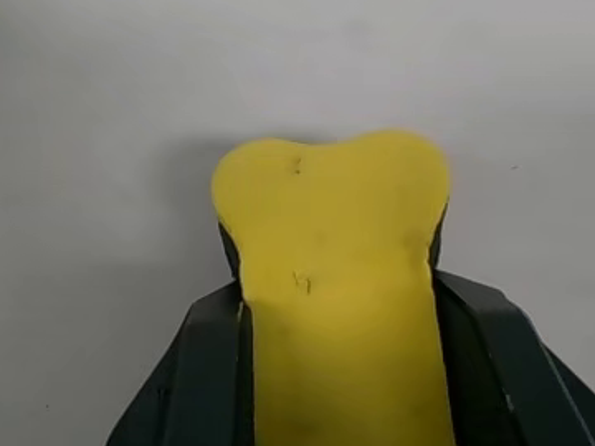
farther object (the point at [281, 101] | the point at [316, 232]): point at [281, 101]
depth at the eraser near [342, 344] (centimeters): 8
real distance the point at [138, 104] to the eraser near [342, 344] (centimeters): 7
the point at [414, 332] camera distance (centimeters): 9
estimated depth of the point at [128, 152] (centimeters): 12
